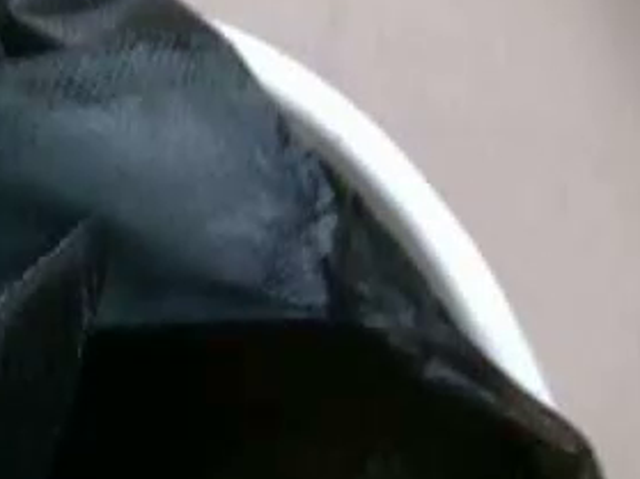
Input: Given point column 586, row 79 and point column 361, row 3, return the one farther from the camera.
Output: point column 361, row 3
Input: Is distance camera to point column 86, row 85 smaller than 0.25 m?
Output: Yep.
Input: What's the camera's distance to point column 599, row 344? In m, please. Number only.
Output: 0.472
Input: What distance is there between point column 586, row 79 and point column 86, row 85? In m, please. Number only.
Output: 0.345
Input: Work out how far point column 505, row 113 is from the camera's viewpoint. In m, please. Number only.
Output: 0.457
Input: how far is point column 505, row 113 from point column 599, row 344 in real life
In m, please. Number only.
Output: 0.128
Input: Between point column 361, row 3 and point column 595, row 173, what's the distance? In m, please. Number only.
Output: 0.173
